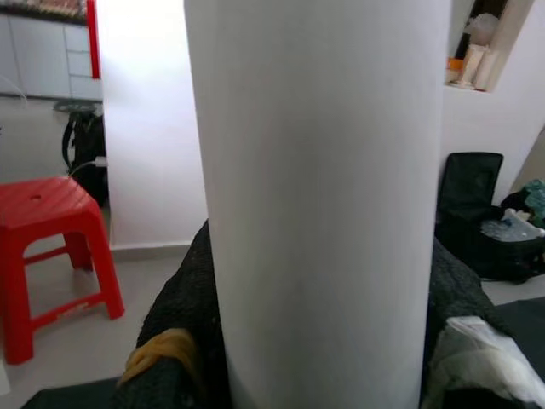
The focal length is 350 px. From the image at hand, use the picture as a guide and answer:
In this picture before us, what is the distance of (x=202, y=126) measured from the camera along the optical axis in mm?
66

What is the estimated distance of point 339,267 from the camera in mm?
56

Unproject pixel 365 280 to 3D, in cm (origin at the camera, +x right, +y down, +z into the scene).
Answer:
(1.5, 1.3, 5.6)

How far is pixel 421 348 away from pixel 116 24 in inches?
45.75

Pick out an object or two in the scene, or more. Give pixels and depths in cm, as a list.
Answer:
- red plastic stool [51, 204]: 87.4 cm
- leg [319, 204]: 5.6 cm

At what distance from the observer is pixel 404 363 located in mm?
58

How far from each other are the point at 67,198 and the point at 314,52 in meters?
1.009

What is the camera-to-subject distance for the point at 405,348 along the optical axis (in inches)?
2.24

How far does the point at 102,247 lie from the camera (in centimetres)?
92.8

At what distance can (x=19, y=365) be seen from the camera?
89.1 cm

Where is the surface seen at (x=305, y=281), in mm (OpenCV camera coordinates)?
(5, 13, 56)

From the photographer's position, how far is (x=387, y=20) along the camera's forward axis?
50 mm

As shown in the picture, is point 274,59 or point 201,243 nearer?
point 274,59

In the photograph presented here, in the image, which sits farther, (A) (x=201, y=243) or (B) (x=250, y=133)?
(A) (x=201, y=243)

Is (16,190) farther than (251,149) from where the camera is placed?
Yes

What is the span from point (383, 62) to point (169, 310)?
0.179ft

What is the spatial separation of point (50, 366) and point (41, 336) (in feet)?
0.363

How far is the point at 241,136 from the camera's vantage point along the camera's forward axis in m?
0.058
